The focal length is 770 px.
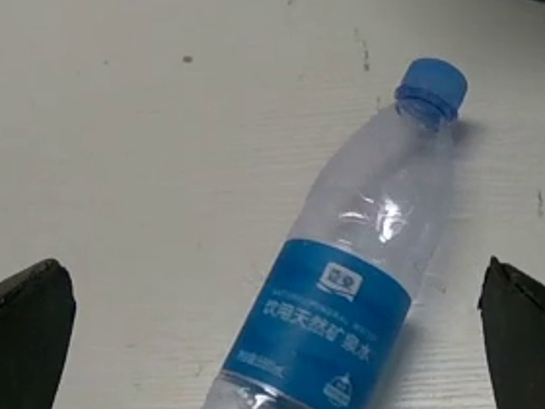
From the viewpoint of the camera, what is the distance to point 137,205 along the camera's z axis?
17.00 inches

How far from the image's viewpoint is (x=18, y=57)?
51.2 cm

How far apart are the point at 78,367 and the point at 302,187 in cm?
14.8

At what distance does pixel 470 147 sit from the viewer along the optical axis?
39.7 cm

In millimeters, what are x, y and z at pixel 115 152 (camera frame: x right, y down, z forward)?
(-92, -30, 453)

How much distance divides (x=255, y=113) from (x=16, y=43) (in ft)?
0.619

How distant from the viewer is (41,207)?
1.470 ft

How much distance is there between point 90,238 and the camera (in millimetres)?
429

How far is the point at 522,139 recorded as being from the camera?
39.1cm

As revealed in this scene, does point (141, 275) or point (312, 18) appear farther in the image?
point (312, 18)

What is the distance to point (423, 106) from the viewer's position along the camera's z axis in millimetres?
371

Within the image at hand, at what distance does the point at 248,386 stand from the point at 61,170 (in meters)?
0.209

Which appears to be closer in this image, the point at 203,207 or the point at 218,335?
the point at 218,335

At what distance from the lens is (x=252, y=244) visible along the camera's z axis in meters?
0.401

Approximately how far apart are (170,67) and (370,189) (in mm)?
183

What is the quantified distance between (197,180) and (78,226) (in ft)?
0.237

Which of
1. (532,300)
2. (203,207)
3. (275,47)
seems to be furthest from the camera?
(275,47)

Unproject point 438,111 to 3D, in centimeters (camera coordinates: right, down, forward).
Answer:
(8.2, -4.5, 37.1)

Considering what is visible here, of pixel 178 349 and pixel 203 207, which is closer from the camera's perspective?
pixel 178 349

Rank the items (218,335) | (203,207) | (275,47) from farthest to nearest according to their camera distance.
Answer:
(275,47) > (203,207) > (218,335)

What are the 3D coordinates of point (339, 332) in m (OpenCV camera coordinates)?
(0.027, 0.052, 0.309)

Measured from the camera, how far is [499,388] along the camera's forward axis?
5.36 inches

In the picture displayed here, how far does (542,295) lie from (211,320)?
280 millimetres
